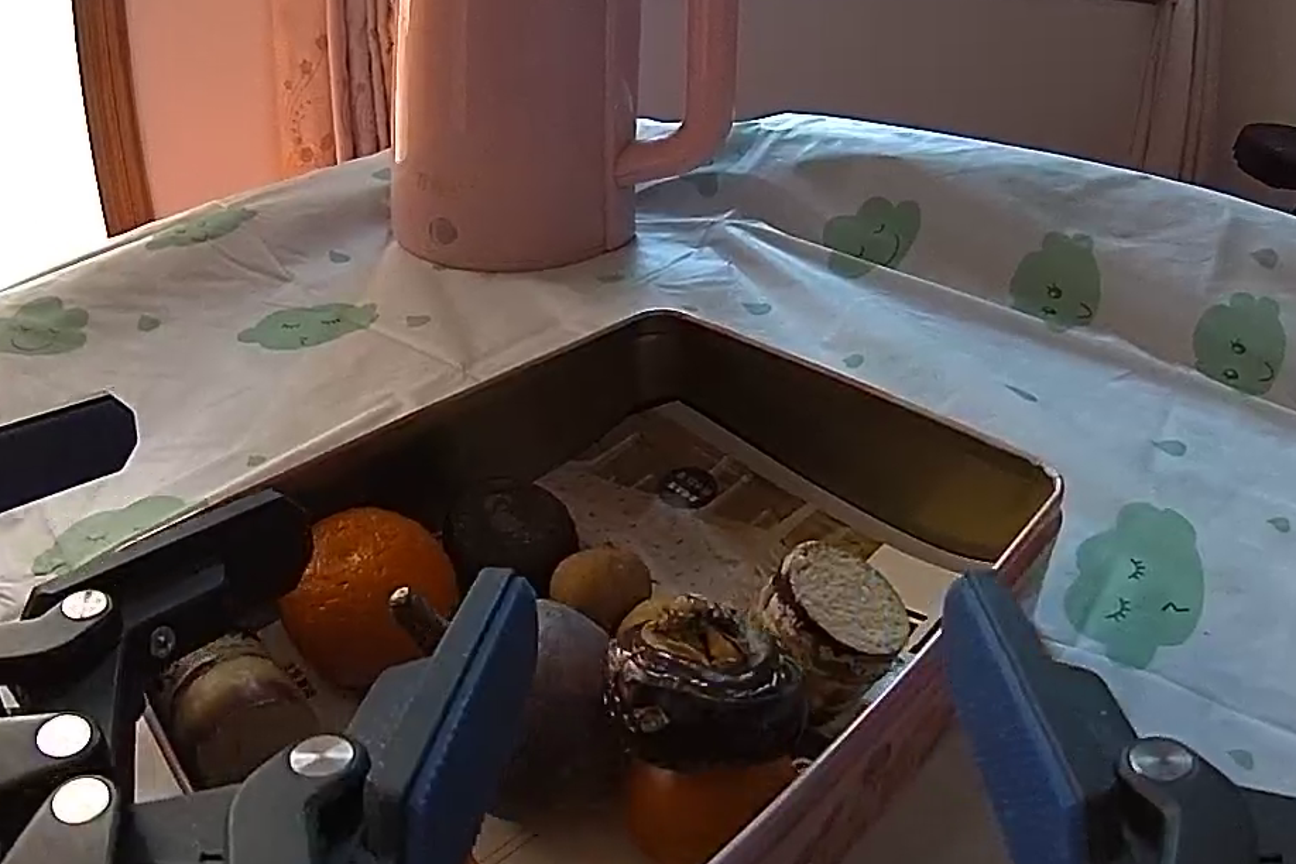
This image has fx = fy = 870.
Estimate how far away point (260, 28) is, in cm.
87.2
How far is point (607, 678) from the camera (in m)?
0.150
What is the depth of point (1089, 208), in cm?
38.9
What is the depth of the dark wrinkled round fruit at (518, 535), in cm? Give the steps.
Physical size ≈ 3.7 cm
Opposite edges: (444, 525), (581, 544)
Apparent size = √((581 - 444)² + (544 - 525)²) = 138 px
Distance = focal length × physical size / apparent size = 870 × 3.7 / 138 = 23.3 cm
